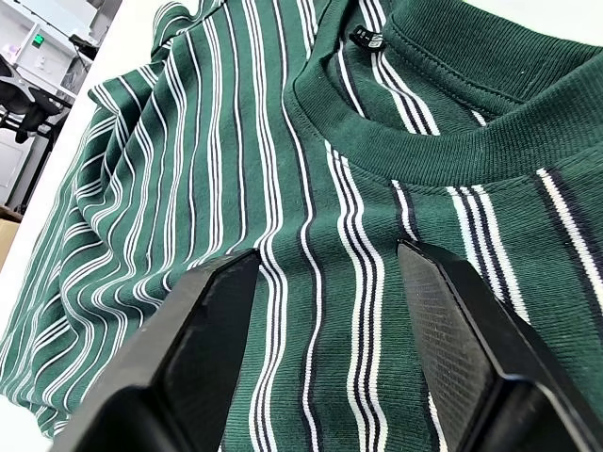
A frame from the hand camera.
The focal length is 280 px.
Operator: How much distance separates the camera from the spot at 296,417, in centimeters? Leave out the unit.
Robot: 11.2
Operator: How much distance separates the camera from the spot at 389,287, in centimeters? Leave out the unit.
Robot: 10.5
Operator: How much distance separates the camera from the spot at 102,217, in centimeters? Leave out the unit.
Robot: 26.2
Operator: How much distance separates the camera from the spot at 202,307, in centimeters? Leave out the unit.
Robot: 6.3
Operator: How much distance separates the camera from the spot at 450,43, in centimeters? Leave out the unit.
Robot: 10.9
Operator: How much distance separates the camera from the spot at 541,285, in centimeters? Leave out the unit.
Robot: 8.1
